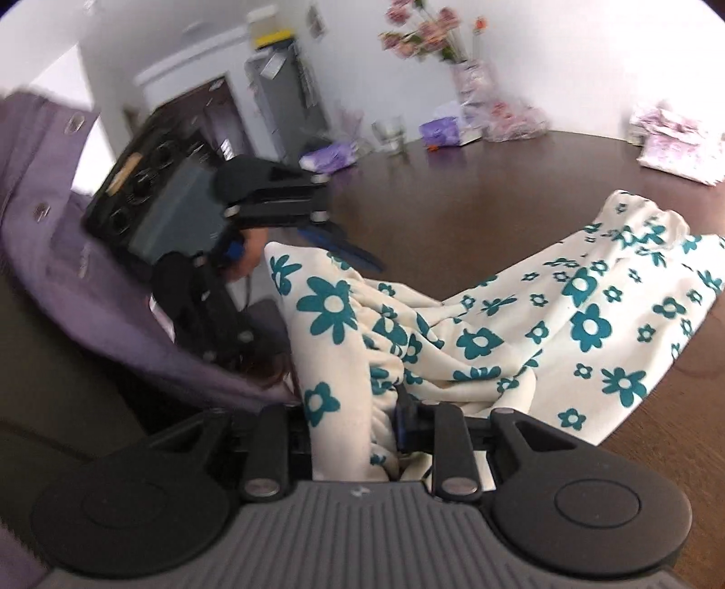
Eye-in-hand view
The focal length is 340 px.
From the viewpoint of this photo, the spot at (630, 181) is 39 cm away.
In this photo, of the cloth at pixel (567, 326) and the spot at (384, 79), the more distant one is the spot at (384, 79).
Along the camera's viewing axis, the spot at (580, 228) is 32 cm out.
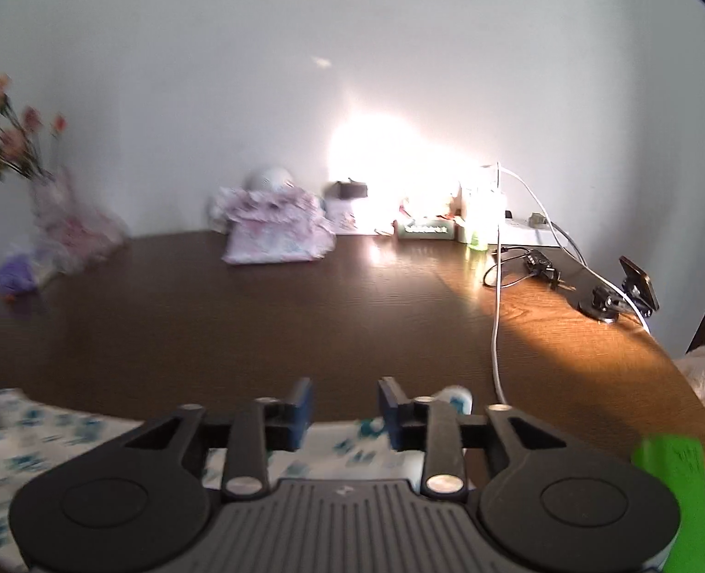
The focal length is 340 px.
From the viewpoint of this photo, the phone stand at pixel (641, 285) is 32 cm away.
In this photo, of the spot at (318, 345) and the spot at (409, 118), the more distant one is the spot at (409, 118).
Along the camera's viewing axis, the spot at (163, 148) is 65 cm out.
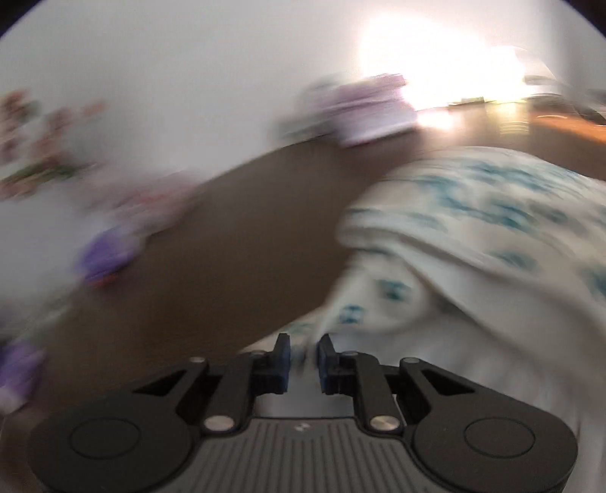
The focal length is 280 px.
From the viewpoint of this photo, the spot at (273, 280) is 28 cm away.
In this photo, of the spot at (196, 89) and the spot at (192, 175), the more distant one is the spot at (192, 175).
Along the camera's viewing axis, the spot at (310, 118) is 61 cm out.
